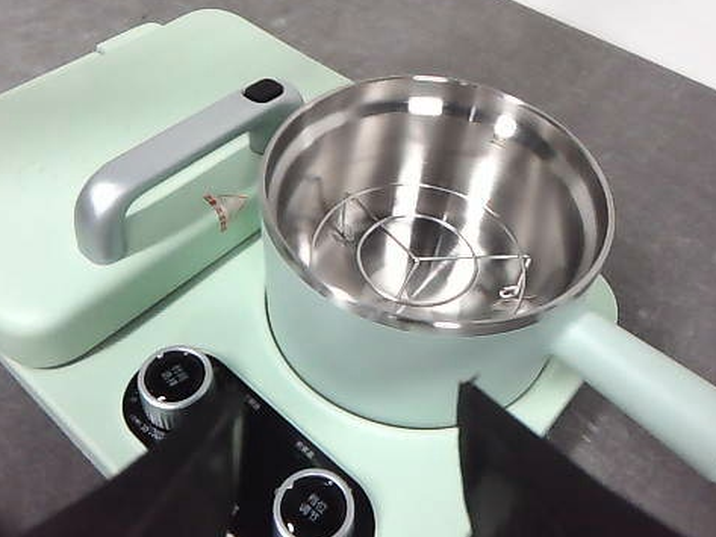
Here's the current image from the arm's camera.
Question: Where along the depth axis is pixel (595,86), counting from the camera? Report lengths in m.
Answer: 0.610 m

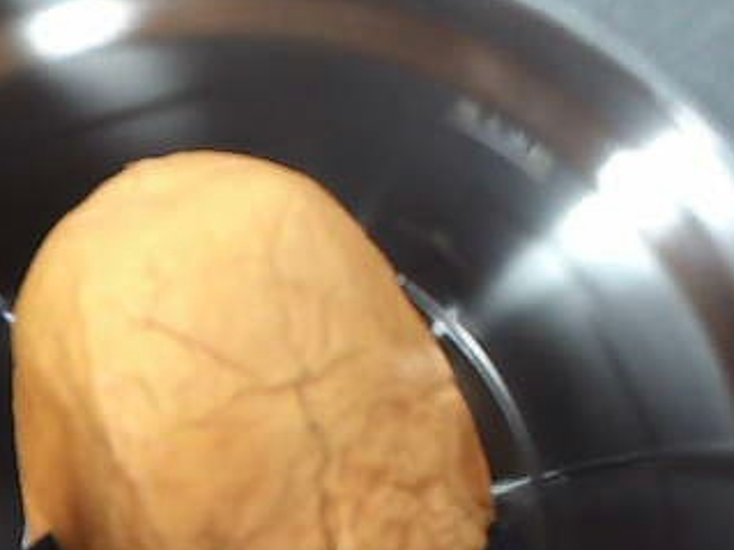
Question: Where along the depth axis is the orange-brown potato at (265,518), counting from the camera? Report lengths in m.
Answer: 0.096 m

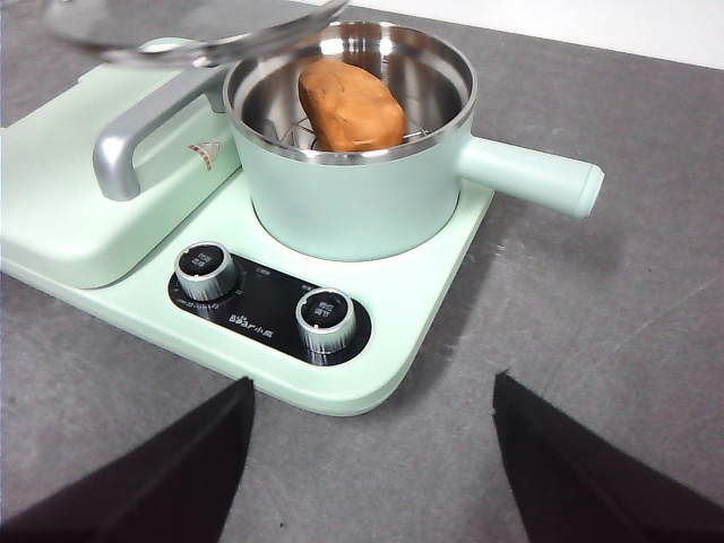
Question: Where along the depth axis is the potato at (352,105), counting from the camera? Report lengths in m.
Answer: 0.313 m

